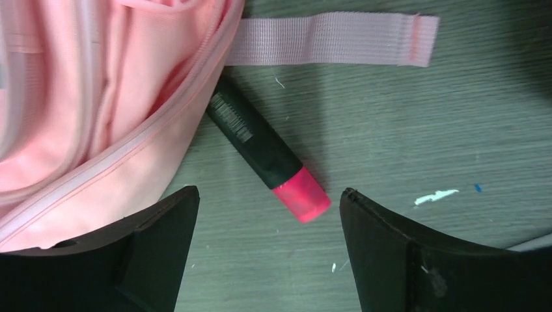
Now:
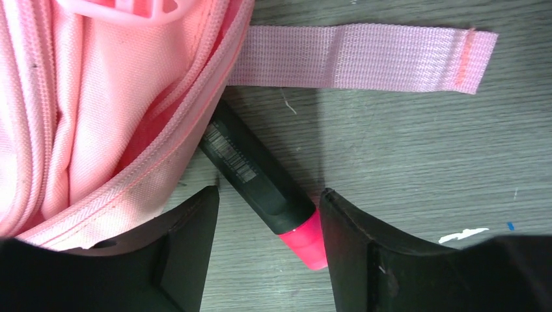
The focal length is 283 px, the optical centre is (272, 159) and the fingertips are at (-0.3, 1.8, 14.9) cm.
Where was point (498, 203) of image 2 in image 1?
[463, 166]
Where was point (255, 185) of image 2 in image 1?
[252, 144]
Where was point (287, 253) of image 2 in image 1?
[283, 214]
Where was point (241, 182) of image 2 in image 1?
[240, 142]
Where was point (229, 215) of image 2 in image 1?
[233, 177]
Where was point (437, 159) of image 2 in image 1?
[404, 125]
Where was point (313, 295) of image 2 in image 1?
[307, 256]
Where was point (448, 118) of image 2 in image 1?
[409, 89]
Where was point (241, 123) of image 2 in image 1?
[242, 96]
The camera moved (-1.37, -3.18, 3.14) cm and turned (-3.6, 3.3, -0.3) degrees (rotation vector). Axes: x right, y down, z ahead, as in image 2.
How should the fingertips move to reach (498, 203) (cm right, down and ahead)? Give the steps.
Same point in image 1: (463, 166)
Lens distortion: small
Corrected for the turn = (463, 166) rotated by (3.6, -3.3, 0.3) degrees = (440, 149)
Shift in x = 440 - 498 = -58 px
Pixels from centre = 440 - 272 = 168 px
Depth = (focal length · move right - pixels from centre · move ahead) / shift = (283 · (-1.37) - 168 · 3.14) / (-58) = (-387.71 - 527.52) / (-58) = -915.23 / (-58) = 15.8 cm
Right of the camera ≈ 12.8 cm
Down from the camera ≈ 2.5 cm
Offset = (right, down, depth) - fingertips = (12.8, 2.5, 15.8) - (-0.3, 1.8, 14.9) = (13.1, 0.7, 0.9) cm
Between the fingers? no
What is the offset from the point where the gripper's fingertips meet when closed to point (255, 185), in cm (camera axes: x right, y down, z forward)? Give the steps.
Same point in image 1: (252, 144)
Lens distortion: small
Corrected for the turn = (252, 144) rotated by (3.6, -3.3, 0.3) degrees = (236, 126)
Shift in y = 126 - 185 = -59 px
Pixels from centre = 126 - 159 = -33 px
Depth = (focal length · move down - pixels from centre · move ahead) / shift = (283 · (-3.18) - (-33) · 3.14) / (-59) = (-899.94 - (-103.62)) / (-59) = -796.32 / (-59) = 13.5 cm
Right of the camera = (x - centre x) · depth / focal length = (255 - 272) · 13.5 / 283 = -0.8 cm
Down from the camera = (y - centre y) · depth / focal length = (185 - 159) · 13.5 / 283 = 1.2 cm
Offset = (right, down, depth) - fingertips = (-0.8, 1.2, 13.5) - (-0.3, 1.8, 14.9) = (-0.5, -0.6, -1.4) cm
Between the fingers? maybe
